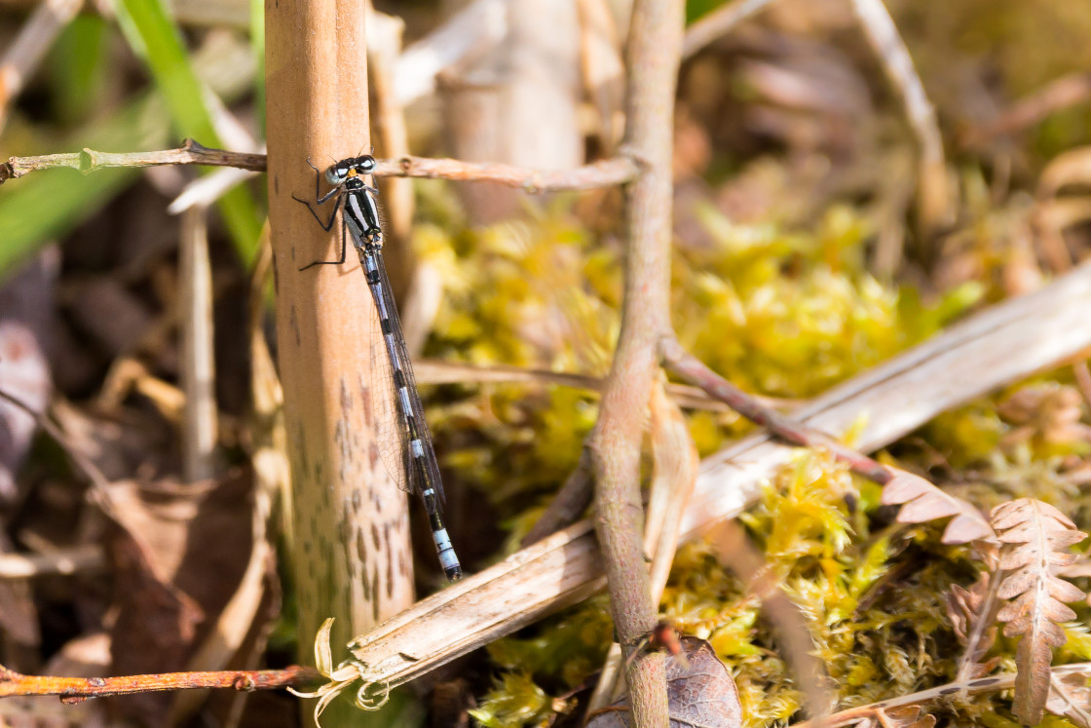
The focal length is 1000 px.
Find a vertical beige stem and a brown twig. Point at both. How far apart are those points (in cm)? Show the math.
Vertical beige stem: pixel (198, 347), depth ~ 9.2 cm
Brown twig: pixel (564, 379), depth ~ 8.2 cm
Offset across the image ~ 3.4 cm
Depth offset = 9.2 - 8.2 = 1.0 cm
Straight-line distance = sqrt(offset across the image**2 + depth offset**2) = sqrt(3.4**2 + 1.0**2) = 3.5 cm
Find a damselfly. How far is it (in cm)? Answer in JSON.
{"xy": [396, 354], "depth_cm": 7.4}
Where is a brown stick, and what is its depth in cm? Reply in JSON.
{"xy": [515, 173], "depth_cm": 6.9}
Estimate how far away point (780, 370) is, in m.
0.095
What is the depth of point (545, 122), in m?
0.109
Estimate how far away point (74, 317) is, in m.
0.108
